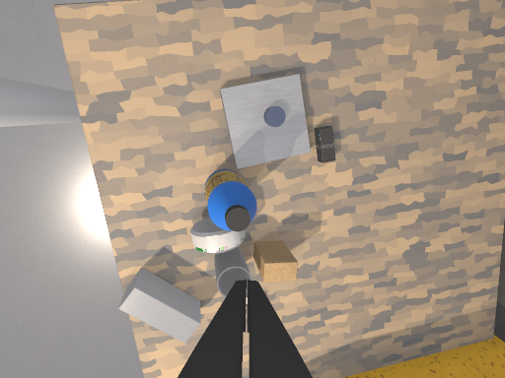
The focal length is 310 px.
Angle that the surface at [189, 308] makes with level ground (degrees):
90
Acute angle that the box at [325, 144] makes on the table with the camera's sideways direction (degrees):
80
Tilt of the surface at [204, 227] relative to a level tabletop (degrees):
90
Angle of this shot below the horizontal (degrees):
73
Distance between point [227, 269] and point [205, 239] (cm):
5.7
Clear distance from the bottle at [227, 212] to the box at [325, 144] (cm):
13.8
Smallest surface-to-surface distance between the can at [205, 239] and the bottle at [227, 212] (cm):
1.0
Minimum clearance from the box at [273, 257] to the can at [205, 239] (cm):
3.7
